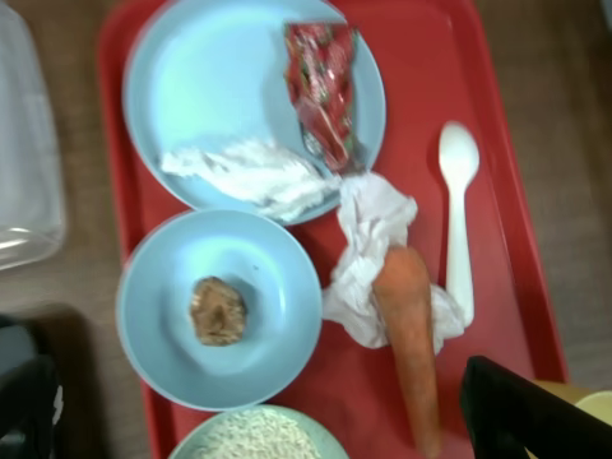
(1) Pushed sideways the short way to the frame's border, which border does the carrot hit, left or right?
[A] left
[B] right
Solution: [B]
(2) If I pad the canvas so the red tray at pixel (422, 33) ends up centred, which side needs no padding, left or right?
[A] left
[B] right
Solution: [A]
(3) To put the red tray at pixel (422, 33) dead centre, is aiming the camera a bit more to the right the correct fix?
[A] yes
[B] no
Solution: [A]
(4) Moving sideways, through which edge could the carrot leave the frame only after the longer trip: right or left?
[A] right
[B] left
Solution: [B]
